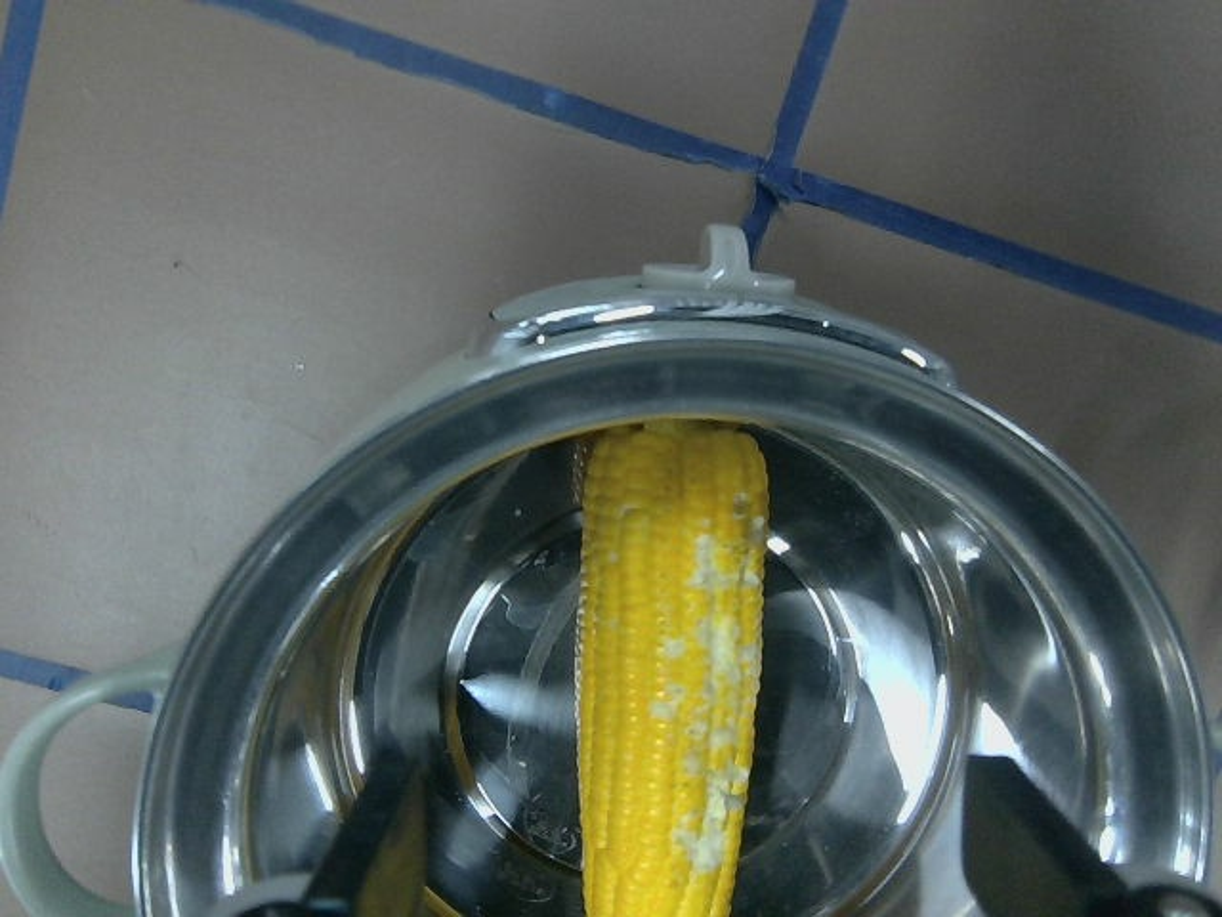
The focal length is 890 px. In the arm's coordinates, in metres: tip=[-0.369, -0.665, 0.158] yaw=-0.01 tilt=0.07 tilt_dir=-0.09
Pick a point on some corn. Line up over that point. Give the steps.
Corn: pixel (676, 488)
Going straight down, the gripper lands at: (648, 655)
Error right in the picture ≈ 0.008 m
Error up in the picture ≈ 0.043 m
Picture right, in the arm's axes = (cos(yaw), sin(yaw)) = (cos(-0.01), sin(-0.01)) = (1.000, -0.010)
Picture up, in the arm's axes = (-sin(yaw), cos(yaw)) = (0.010, 1.000)
Move = error right × picture right + error up × picture up = 0.008 × (1.000, -0.010) + 0.043 × (0.010, 1.000) = (0.008, 0.043) m
Goal = tip + move = (-0.369, -0.665) + (0.008, 0.043) = (-0.361, -0.622) m
Length of the move = √(0.008² + 0.043²) = 0.044 m
Lined up before the move (within 0.02 m)? 0.044 ≥ 0.02, so no
